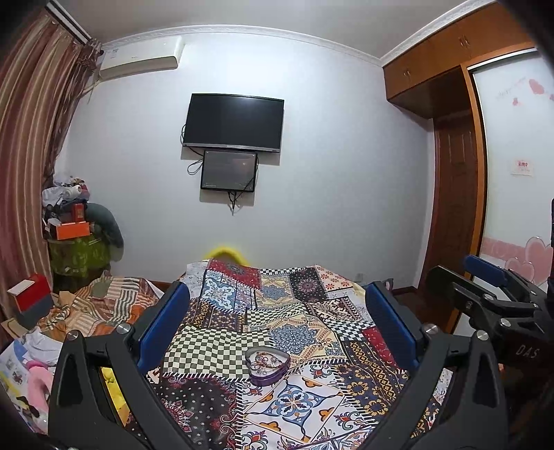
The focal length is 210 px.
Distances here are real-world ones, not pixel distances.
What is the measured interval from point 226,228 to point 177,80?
1344 millimetres

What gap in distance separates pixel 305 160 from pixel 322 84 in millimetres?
749

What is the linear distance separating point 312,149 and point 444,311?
191.4 cm

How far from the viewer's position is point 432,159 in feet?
5.97

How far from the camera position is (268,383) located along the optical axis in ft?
1.15

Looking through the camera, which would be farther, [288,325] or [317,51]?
[317,51]

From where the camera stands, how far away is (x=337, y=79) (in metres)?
1.58

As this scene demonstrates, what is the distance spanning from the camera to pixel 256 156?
150.0 centimetres

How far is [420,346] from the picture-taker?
0.06 metres

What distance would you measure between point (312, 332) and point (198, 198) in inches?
51.96

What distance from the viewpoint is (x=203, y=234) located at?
5.176 feet

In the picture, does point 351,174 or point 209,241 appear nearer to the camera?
point 209,241

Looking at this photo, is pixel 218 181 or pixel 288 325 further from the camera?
pixel 218 181

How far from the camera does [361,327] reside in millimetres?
554

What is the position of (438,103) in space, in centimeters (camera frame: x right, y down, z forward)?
(154.2, -115.2, 135.8)

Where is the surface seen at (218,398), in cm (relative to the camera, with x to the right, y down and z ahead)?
(-11.1, 32.9, 28.6)

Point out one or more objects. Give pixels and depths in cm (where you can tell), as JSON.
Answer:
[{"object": "cluttered green stand", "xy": [78, 253]}, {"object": "wooden wardrobe", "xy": [453, 194], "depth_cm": 155.6}, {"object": "purple heart-shaped tin", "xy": [267, 366], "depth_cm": 38.5}, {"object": "patchwork bedspread", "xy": [297, 322], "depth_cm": 58.6}]

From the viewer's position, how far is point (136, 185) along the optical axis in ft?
4.63
